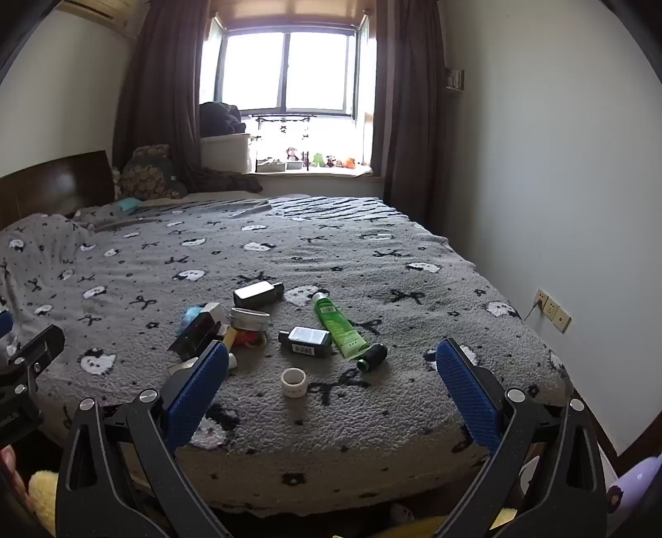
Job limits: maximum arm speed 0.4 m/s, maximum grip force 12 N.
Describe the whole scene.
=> A bed with a grey patterned cover fills most of a bedroom, with a group of small items near its front edge, including a green tube, dark containers and a white ring. Behind it is a bright window with dark curtains, and a dark headboard is on the left. Black gripper parts with blue pads are in the foreground.
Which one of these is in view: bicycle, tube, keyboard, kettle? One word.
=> Tube
Measure the straight-line distance from the green tube near (337, 327) to the tape roll near (293, 383). Write numbers in words.
=> Fourteen centimetres
Estimate depth: the green tube near (337, 327). Write numbers in words.
=> Forty-three centimetres
How much farther into the scene does the point at (506, 133) lie than the dark bottle near (308, 341)? Write numbers in words.
=> Seventy centimetres
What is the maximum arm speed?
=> The maximum arm speed is 0.4 m/s.
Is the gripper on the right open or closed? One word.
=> Open
